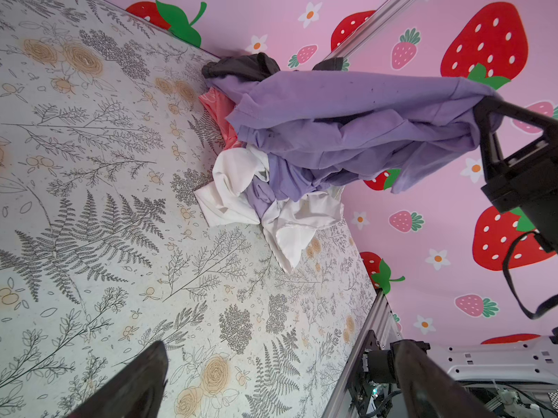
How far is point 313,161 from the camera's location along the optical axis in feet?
1.084

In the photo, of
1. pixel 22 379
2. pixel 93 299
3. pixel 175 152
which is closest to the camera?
pixel 22 379

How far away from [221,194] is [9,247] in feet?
0.731

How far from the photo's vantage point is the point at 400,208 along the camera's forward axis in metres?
0.729

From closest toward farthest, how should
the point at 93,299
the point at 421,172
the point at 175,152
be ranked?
the point at 93,299 < the point at 421,172 < the point at 175,152

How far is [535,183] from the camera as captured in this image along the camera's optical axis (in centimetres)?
18.6

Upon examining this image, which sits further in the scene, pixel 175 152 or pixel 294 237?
pixel 294 237

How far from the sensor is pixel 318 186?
40.1cm

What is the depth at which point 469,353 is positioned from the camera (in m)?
0.407

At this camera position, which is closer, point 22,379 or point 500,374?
point 22,379

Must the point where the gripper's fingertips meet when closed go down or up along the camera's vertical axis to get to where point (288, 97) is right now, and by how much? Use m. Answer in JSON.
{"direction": "up", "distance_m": 0.176}

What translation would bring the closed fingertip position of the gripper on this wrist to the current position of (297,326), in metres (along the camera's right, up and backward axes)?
(0.033, -0.151, -0.334)

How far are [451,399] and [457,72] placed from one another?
0.794 metres

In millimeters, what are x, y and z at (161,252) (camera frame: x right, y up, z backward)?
(-147, -52, -296)

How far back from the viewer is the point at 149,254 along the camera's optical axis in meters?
0.285

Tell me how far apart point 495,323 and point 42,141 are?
1014mm

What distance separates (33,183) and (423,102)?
1.307 feet

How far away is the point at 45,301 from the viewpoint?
0.207 metres

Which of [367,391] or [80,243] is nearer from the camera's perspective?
[80,243]

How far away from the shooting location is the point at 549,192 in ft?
0.590

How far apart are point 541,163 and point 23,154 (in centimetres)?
46.4

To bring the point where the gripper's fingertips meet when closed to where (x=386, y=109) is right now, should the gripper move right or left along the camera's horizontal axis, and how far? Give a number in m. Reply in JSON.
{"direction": "right", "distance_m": 0.118}

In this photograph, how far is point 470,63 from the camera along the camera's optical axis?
1.967 feet

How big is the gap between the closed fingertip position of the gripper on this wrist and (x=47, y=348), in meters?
0.230

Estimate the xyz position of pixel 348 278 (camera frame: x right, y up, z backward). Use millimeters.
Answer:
(197, -185, -647)

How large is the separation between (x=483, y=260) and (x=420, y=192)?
0.239 metres

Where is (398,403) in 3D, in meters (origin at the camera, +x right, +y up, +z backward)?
(0.272, -0.414, -0.508)
